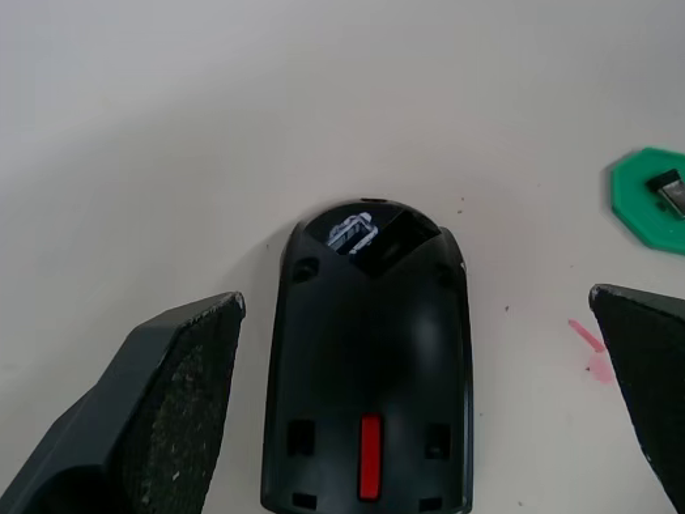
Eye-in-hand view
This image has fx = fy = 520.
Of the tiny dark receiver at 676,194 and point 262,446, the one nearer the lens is point 262,446.
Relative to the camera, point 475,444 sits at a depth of 15.3 cm.
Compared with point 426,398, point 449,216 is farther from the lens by 4.9 cm.
